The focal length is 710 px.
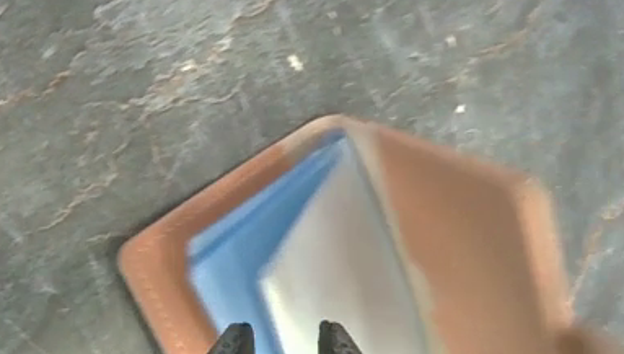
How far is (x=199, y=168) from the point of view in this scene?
0.18 metres

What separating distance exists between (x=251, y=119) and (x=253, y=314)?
0.05 meters

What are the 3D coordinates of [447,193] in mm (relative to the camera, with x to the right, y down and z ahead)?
(37, 5, 195)

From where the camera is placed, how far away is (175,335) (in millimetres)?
178

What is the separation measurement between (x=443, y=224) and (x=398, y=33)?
0.07m

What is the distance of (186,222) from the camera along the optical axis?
179 millimetres

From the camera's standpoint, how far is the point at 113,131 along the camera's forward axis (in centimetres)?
16.6

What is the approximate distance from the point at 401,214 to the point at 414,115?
43mm

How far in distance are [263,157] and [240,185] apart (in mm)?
11

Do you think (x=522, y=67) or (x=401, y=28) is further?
(x=522, y=67)

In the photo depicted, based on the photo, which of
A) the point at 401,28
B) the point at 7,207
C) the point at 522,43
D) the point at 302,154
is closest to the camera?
the point at 7,207

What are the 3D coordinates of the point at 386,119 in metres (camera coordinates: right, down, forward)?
(0.024, -0.018, 0.231)

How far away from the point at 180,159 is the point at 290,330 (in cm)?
5.8

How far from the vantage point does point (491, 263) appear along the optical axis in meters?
0.19

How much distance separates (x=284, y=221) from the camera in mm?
194

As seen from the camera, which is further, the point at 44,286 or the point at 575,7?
the point at 575,7

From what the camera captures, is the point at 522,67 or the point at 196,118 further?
the point at 522,67

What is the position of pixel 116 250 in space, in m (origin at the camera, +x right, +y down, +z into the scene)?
(-0.047, 0.018, 0.168)

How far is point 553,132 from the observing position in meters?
0.30

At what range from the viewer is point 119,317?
0.555 feet

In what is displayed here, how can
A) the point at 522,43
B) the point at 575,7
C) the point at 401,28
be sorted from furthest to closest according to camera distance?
the point at 575,7, the point at 522,43, the point at 401,28

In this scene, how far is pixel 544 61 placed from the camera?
0.963 ft

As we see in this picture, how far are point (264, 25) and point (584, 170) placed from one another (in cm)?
19.2
